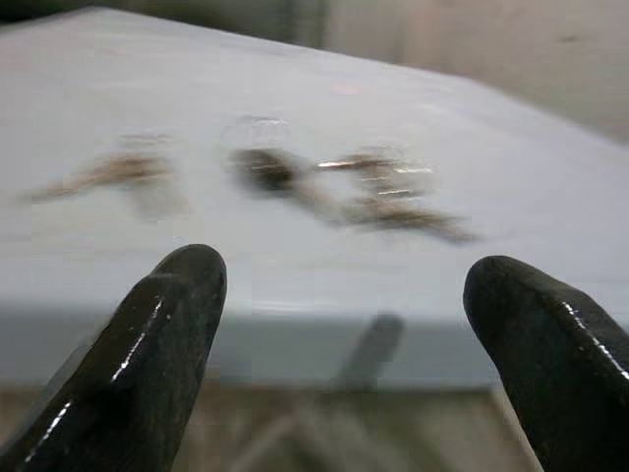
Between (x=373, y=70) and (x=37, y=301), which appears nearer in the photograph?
(x=37, y=301)

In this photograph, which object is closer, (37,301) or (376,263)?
(37,301)

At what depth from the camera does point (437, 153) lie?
14.19 inches

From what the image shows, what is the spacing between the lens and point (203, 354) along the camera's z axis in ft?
0.28

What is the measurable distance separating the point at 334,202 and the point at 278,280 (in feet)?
0.27

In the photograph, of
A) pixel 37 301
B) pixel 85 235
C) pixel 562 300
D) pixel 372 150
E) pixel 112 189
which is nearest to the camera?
pixel 562 300

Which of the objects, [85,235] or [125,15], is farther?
[125,15]

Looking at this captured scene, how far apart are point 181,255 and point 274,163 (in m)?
0.15

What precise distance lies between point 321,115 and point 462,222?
204 mm

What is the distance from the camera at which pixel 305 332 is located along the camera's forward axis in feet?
0.52

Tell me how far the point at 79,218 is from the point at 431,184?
0.726ft

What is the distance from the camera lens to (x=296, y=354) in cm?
16.3

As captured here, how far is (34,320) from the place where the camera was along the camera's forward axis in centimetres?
14.0

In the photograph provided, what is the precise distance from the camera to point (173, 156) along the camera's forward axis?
0.24 meters

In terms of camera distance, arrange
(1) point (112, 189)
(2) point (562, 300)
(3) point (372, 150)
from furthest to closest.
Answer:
(3) point (372, 150), (1) point (112, 189), (2) point (562, 300)

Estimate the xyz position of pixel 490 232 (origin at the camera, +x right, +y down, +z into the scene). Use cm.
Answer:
(10.4, -0.3, 24.1)

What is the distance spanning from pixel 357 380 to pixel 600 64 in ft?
3.17

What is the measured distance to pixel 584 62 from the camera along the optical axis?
2.810 feet

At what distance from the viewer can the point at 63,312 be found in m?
0.14

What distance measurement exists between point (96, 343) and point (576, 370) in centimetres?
7.6

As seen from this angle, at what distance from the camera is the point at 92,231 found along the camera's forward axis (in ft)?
0.56

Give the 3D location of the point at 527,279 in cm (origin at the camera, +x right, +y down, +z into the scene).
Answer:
(4.2, 0.9, 8.1)

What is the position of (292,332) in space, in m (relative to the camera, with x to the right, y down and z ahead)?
(-0.011, 0.038, 0.158)
